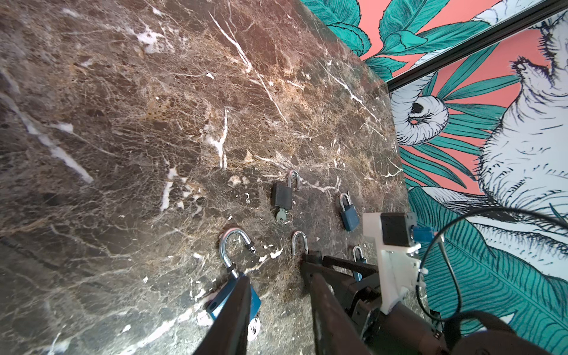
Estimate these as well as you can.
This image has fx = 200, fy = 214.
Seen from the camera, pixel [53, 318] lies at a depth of 129 mm.
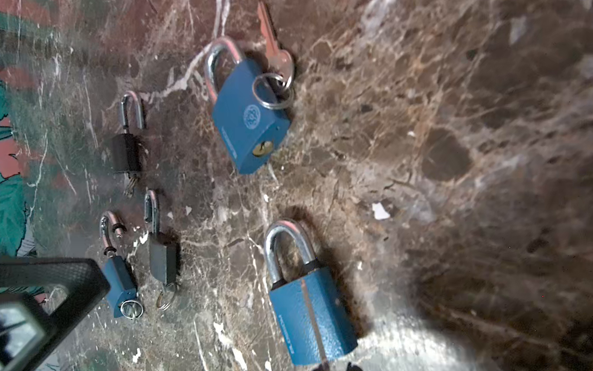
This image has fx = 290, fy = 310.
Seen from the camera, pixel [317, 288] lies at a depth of 118 mm.
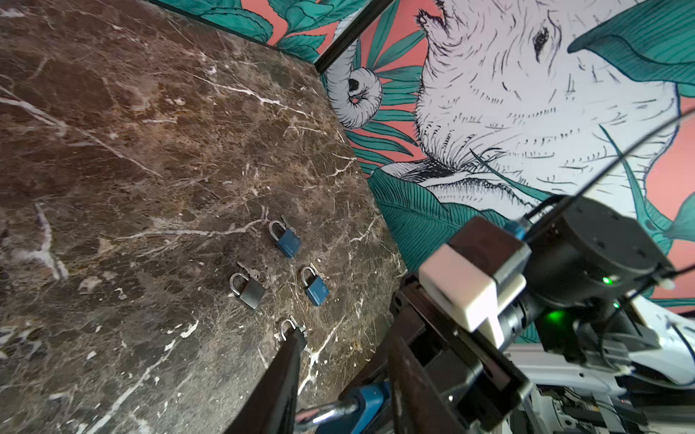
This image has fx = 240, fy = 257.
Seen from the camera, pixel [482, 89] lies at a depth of 595 mm.
